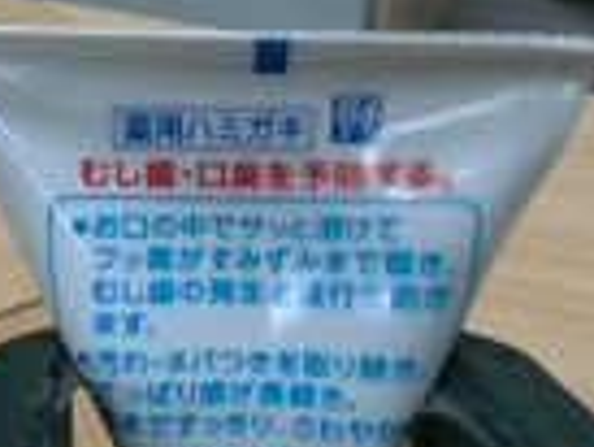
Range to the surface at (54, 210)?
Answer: I'd say 9 centimeters.
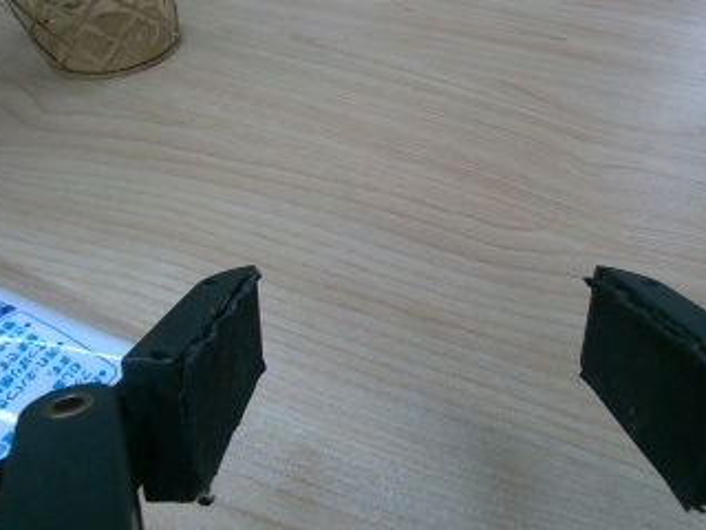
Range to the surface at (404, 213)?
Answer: I'd say 18 centimeters.
